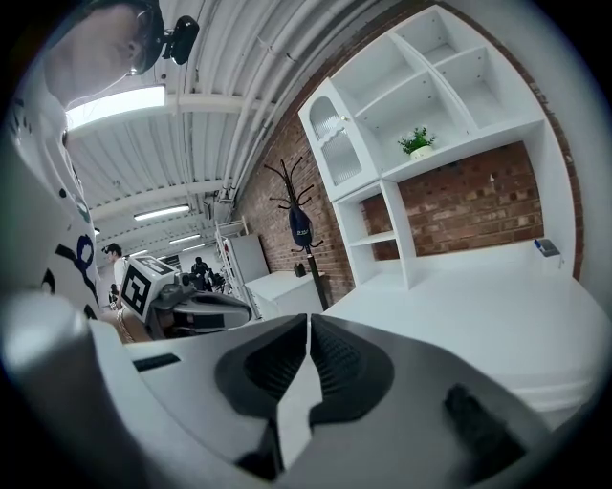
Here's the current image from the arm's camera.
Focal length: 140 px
distance from camera to the surface at x=216, y=188?
1. 0.71 m
2. 2.83 m
3. 1.41 m
4. 5.66 m
2
If you stretched a string from the surface at x=190, y=238 straight to the surface at x=286, y=293, how long would it be?
1. 5.20 m
2. 10.73 m
1
Which one is more in the foreground, the surface at x=286, y=293 or the surface at x=347, y=115?
1. the surface at x=286, y=293
2. the surface at x=347, y=115
2
Work out how far the surface at x=220, y=199 is from the camera's viewpoint.
1. 9.94 m
2. 6.62 m
3. 4.40 m
4. 2.93 m
4
Which of the surface at x=323, y=308 and the surface at x=270, y=114 is at the greater distance from the camera?
1. the surface at x=270, y=114
2. the surface at x=323, y=308
1
Tell me how far it is between the surface at x=270, y=114 and the surface at x=323, y=308.
1. 3.10 m
2. 2.04 m
3. 0.88 m
4. 1.34 m
2
